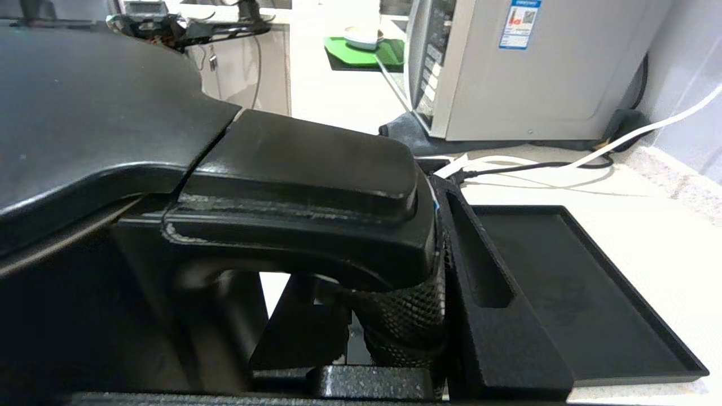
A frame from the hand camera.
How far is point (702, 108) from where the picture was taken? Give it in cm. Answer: 54.9 cm
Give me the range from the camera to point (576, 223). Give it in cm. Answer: 47.8 cm
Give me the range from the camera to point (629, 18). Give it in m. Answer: 0.557 m
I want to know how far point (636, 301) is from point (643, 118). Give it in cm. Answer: 40.6 cm
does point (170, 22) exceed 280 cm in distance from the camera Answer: no
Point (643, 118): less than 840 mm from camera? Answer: yes
